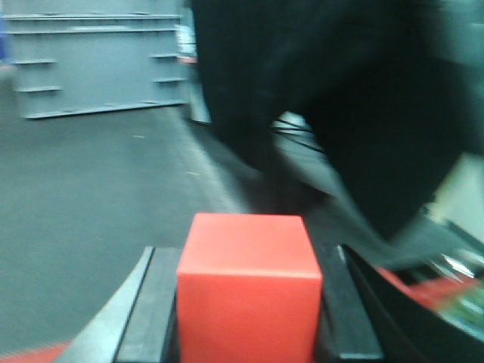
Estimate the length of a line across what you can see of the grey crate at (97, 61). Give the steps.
Actual size ~ 22.5 cm
Edges: (93, 18), (102, 111)
Size in the image = sqrt((102 - 93)**2 + (111 - 18)**2) = 93 px
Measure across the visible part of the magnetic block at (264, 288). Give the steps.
Actual size ~ 3.5 cm
Edges: (177, 288), (321, 288)
Size in the image = 321 - 177 = 144 px
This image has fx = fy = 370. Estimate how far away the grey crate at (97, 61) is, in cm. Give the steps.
Distance = focal length * actual size / size in the image = 370 * 22.5 / 93 = 89.5 cm
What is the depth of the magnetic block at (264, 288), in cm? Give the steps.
Distance = focal length * actual size / size in the image = 370 * 3.5 / 144 = 9.0 cm
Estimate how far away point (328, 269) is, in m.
0.099
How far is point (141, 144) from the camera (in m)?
0.814
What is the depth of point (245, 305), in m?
0.093
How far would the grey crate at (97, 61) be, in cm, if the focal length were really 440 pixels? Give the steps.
Distance = focal length * actual size / size in the image = 440 * 22.5 / 93 = 106.5 cm
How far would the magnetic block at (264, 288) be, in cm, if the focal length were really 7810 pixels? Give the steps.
Distance = focal length * actual size / size in the image = 7810 * 3.5 / 144 = 189.8 cm
